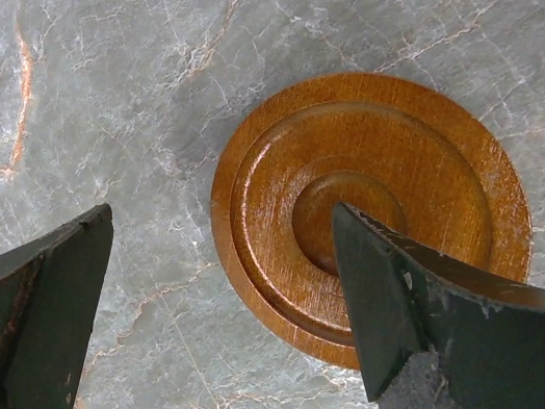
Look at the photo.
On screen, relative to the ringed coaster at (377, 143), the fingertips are lower.
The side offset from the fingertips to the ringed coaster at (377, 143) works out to 2 in to the right.
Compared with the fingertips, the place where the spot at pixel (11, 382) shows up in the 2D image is lower.
